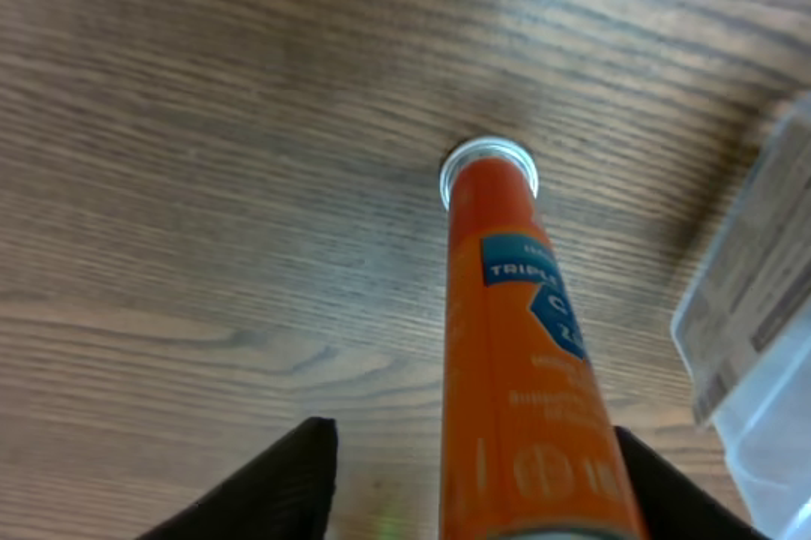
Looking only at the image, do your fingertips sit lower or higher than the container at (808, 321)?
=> lower
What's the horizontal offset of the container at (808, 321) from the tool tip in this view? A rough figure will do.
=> right 9 centimeters
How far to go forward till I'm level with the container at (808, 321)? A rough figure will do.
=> 3 centimeters
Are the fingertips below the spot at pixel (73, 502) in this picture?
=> no
